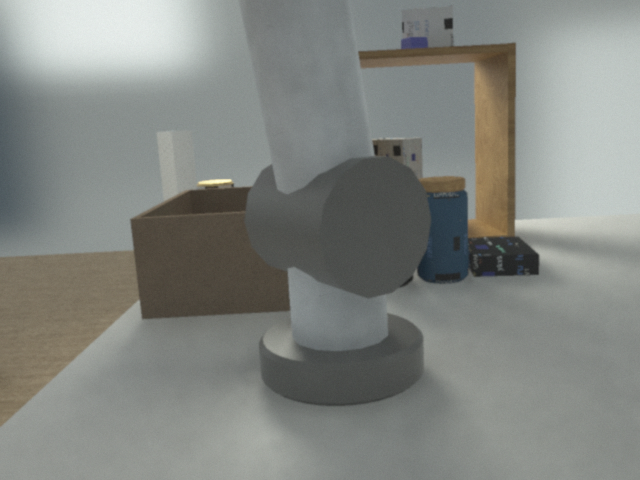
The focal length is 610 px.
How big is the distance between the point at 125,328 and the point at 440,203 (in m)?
0.41

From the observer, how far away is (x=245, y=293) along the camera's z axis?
2.349 ft

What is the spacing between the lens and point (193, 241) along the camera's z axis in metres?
0.70

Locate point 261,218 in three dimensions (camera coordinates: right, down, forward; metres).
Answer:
(-0.049, -0.018, 0.508)

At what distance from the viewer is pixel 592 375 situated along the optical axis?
502 mm

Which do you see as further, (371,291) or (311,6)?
(371,291)

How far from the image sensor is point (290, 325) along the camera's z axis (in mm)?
561

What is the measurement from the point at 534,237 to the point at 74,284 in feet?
13.48

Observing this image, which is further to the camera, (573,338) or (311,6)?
(573,338)

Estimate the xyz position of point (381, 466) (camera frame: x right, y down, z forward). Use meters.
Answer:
(0.039, 0.144, 0.389)

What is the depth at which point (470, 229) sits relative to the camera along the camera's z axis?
1088mm

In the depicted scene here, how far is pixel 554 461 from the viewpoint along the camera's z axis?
0.38 metres

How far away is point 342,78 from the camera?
45.2 centimetres

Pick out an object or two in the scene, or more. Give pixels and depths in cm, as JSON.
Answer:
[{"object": "box", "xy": [429, 25], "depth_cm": 104.3}, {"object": "block", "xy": [414, 42], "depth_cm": 97.1}]

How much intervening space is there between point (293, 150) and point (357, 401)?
198 millimetres

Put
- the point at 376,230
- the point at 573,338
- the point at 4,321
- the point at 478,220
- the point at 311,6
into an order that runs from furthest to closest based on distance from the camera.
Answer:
the point at 4,321 > the point at 478,220 > the point at 573,338 > the point at 376,230 > the point at 311,6

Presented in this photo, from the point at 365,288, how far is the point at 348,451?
12.0 cm

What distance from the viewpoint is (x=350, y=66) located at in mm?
455
